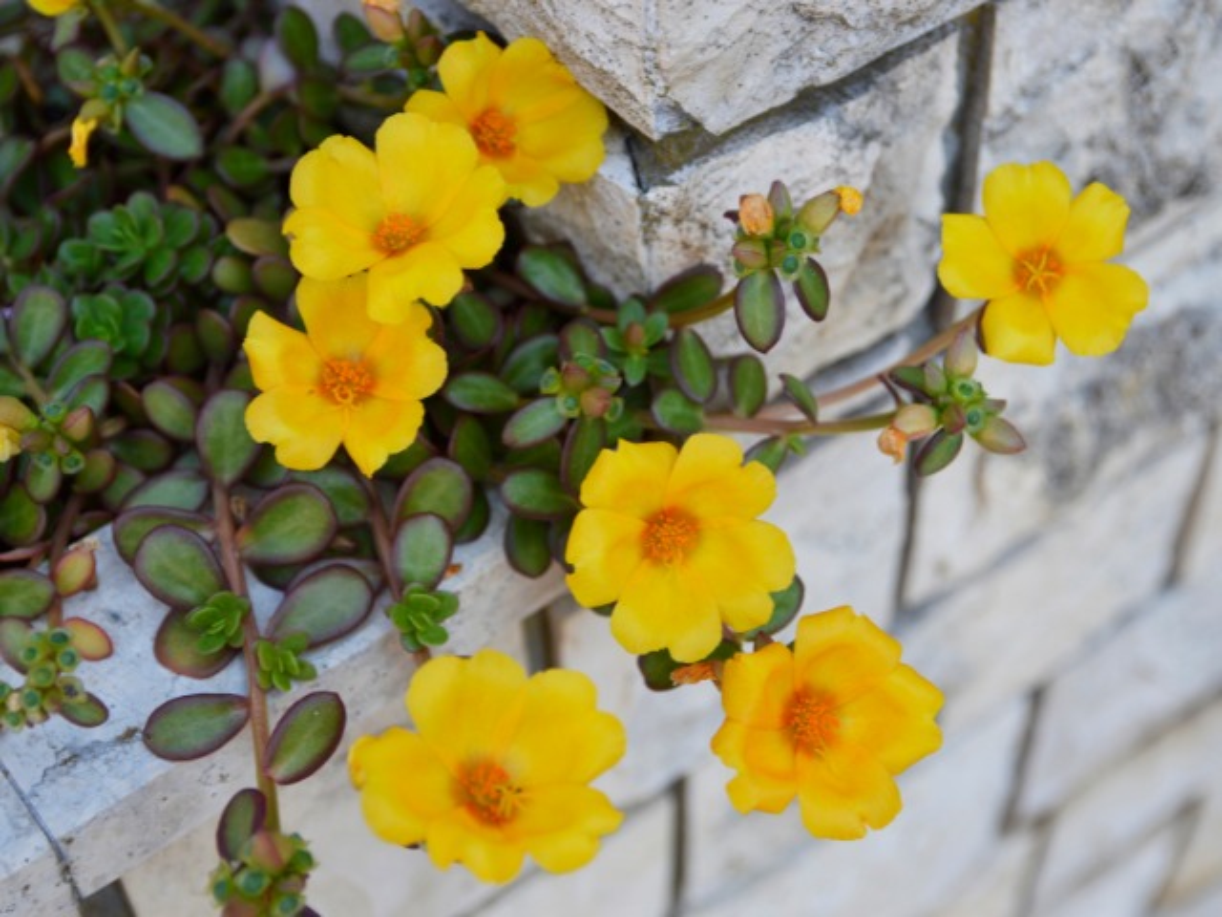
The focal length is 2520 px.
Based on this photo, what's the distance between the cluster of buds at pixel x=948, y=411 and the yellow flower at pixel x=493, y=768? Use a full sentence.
The Euclidean distance from the cluster of buds at pixel x=948, y=411 to the yellow flower at pixel x=493, y=768 measures 7.5 centimeters.
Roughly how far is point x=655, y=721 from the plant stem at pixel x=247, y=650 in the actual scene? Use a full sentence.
Taking depth into account, point x=655, y=721 and the plant stem at pixel x=247, y=650 are 10.6 centimeters apart.
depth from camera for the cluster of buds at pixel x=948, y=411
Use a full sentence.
The z-distance from the camera to the cluster of buds at pixel x=948, y=411 is 32.9 centimeters.
